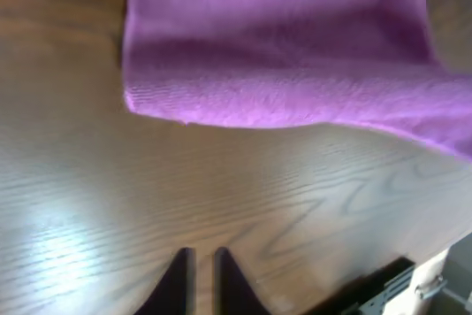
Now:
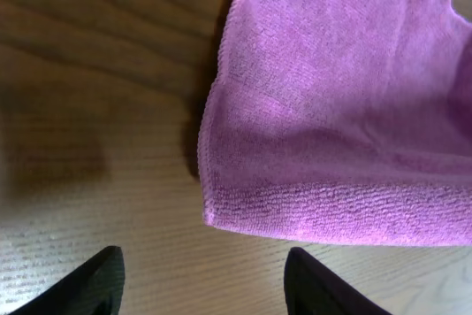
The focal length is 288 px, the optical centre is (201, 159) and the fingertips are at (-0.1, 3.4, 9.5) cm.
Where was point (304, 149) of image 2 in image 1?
[214, 61]
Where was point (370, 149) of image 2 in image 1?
[280, 60]
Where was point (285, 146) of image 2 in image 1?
[197, 58]
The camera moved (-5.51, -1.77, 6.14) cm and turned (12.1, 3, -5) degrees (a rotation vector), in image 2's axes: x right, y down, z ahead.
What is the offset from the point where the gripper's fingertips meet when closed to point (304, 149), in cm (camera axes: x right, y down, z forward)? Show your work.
Same point in image 1: (214, 61)
Lens distortion: small
Corrected for the turn = (214, 61) rotated by (-12.1, -3, 5) degrees = (204, 126)
Shift in x = 204 − 304 = -100 px
Pixels from centre = 204 − 201 = 3 px
Depth = (focal length × move right − pixels from centre × move ahead) ÷ shift = (288 × (-5.51) − 3 × 6.14) ÷ (-100) = (-1586.88 − 18.42) ÷ (-100) = -1605.3 ÷ (-100) = 16.1 cm
Right of the camera = (x − centre x) × depth ÷ focal length = (304 − 201) × 16.1 ÷ 288 = 5.8 cm
Down from the camera = (y − centre y) × depth ÷ focal length = (149 − 159) × 16.1 ÷ 288 = -0.6 cm
Offset = (right, down, depth) − fingertips = (5.8, -0.6, 16.1) − (-0.1, 3.4, 9.5) = (5.9, -4.0, 6.6) cm
Between the fingers? no
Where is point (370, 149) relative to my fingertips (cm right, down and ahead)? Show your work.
Same point in image 1: (280, 60)
Lens distortion: small
Corrected for the turn = (280, 60) rotated by (-12.1, -3, 5) degrees = (266, 131)
Shift in x = 266 − 370 = -104 px
Pixels from centre = 266 − 201 = 65 px
Depth = (focal length × move right − pixels from centre × move ahead) ÷ shift = (288 × (-5.51) − 65 × 6.14) ÷ (-104) = (-1586.88 − 399.1) ÷ (-104) = -1985.98 ÷ (-104) = 19.1 cm
Right of the camera = (x − centre x) × depth ÷ focal length = (370 − 201) × 19.1 ÷ 288 = 11.2 cm
Down from the camera = (y − centre y) × depth ÷ focal length = (149 − 159) × 19.1 ÷ 288 = -0.7 cm
Offset = (right, down, depth) − fingertips = (11.2, -0.7, 19.1) − (-0.1, 3.4, 9.5) = (11.3, -4.1, 9.6) cm
Between the fingers? no
